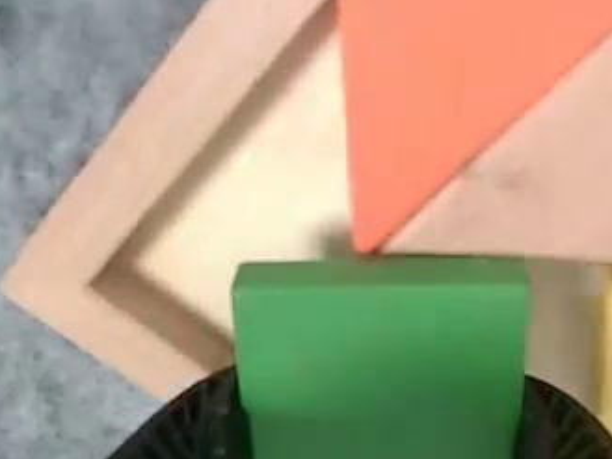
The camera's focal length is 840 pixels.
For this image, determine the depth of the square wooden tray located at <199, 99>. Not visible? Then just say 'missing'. The square wooden tray located at <199, 99> sits about 10.8 centimeters away.
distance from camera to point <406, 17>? That's 9.7 centimeters.
